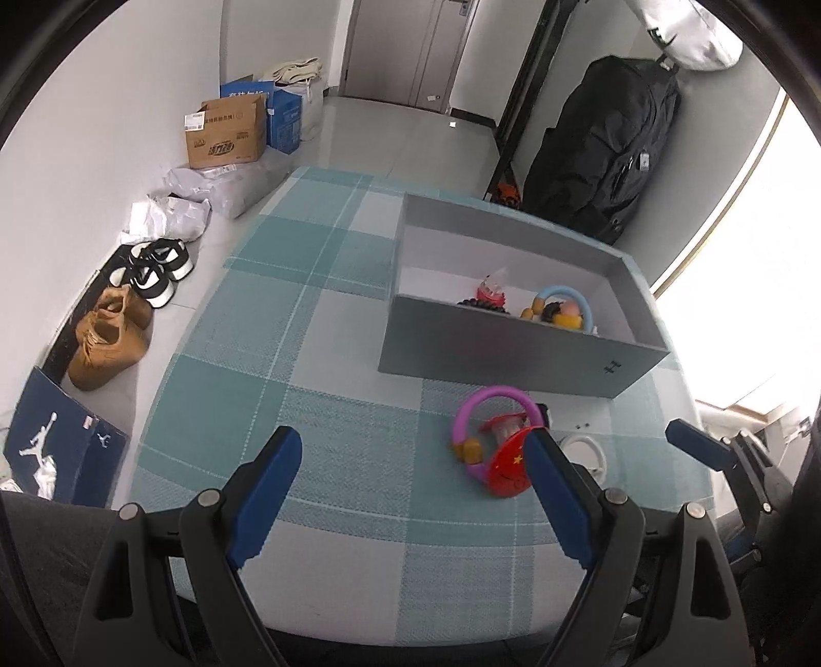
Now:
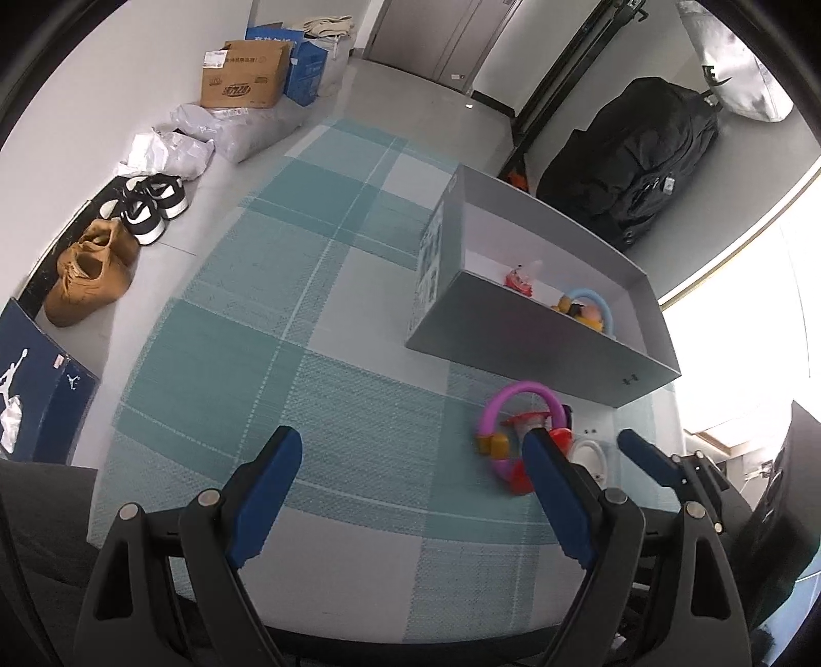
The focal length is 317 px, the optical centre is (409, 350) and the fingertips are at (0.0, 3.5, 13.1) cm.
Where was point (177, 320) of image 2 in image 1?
[180, 372]
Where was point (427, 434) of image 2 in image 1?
[402, 448]
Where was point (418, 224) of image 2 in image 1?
[384, 256]
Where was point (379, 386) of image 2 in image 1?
[354, 409]
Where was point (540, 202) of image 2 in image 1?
[498, 210]
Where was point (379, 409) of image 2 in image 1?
[355, 429]
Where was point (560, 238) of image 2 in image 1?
[523, 241]
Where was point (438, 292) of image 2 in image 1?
[388, 319]
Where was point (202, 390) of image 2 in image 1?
[204, 428]
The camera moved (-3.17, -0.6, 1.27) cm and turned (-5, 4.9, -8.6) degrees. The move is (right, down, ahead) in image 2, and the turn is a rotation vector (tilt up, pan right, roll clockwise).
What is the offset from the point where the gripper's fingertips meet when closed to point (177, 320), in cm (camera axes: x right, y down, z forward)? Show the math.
Match in image 1: (180, 372)
Lens distortion: too large to triangulate
Depth by eye ≈ 12.3 cm
Right of the camera ≈ -11.3 cm
Down from the camera ≈ -1.5 cm
From the fingertips = (right, down, depth) - fingertips = (-11.3, -1.5, 12.3) - (0.0, 3.5, 13.1) = (-11.3, -5.0, -0.8) cm
Between the fingers? no
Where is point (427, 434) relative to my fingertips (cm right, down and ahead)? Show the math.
Match in image 1: (402, 448)
Lens distortion: small
Without the rotation = (402, 448) rotated by (5, -4.9, 8.6) degrees = (363, 415)
Parallax in x = 363 - 427 = -64 px
Pixels from centre = 363 - 409 = -46 px
Depth = (focal length × move right - pixels from centre × move ahead) / parallax = (317 × (-3.17) - (-46) × 1.27) / (-64) = (-1004.89 - (-58.42)) / (-64) = -946.47 / (-64) = 14.8 cm
Right of the camera = (x - centre x) × depth / focal length = (427 - 409) × 14.8 / 317 = 0.8 cm
Down from the camera = (y - centre y) × depth / focal length = (434 - 350) × 14.8 / 317 = 3.9 cm
From the fingertips = (right, down, depth) - fingertips = (0.8, 3.9, 14.8) - (0.0, 3.5, 13.1) = (0.8, 0.4, 1.7) cm
Between the fingers? maybe
